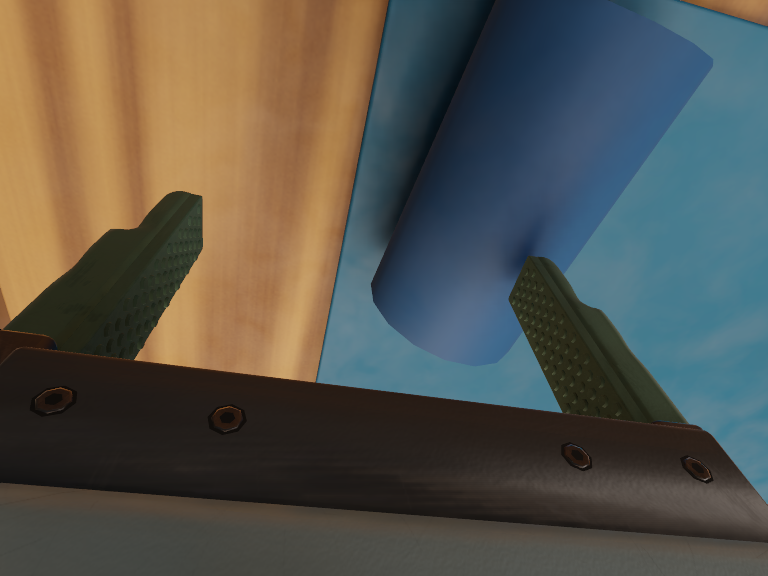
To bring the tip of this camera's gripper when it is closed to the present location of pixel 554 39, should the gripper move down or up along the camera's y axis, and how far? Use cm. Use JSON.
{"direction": "up", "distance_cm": 6.5}

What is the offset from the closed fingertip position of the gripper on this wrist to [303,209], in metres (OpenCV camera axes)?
(-0.040, -0.032, 0.096)

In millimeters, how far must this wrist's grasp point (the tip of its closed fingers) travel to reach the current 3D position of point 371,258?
106

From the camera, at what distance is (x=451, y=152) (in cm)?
17.0

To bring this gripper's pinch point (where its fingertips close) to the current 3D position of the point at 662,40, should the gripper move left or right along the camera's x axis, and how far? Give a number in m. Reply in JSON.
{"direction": "right", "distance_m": 0.087}

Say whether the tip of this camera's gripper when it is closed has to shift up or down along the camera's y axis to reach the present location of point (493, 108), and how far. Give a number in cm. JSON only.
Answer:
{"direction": "up", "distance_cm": 5.0}

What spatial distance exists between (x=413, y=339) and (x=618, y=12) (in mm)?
136

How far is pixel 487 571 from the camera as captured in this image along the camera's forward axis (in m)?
0.05

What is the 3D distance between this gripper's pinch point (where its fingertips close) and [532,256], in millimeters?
58

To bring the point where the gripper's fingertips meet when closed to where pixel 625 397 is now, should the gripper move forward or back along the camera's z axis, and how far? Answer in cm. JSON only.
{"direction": "back", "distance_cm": 5.1}

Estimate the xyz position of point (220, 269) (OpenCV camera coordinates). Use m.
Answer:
(-0.100, -0.011, 0.267)

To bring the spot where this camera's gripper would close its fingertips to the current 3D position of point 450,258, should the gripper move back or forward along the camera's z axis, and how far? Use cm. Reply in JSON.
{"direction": "forward", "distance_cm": 2.5}

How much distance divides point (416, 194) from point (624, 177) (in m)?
0.08

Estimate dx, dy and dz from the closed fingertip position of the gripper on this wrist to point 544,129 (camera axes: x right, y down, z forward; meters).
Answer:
(0.059, -0.040, -0.006)

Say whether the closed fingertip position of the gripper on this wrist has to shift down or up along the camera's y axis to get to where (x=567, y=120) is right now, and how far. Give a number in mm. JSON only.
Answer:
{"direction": "up", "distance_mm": 42}

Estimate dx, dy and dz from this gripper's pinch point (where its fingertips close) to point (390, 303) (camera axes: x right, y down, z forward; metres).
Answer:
(0.008, 0.020, 0.050)

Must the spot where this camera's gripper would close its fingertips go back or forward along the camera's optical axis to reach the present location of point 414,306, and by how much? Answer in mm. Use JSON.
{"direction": "forward", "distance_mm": 41}

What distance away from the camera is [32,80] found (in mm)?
206

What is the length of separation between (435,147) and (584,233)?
0.227ft

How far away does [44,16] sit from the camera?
0.19 meters
